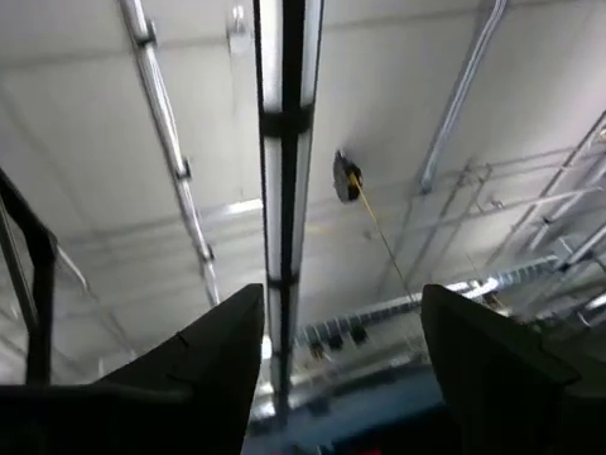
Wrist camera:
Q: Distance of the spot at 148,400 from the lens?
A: 0.04 meters
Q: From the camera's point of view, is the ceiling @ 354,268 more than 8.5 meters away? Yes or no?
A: No
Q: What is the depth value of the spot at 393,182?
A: 3.30 meters
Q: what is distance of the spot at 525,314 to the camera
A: 5.27 meters
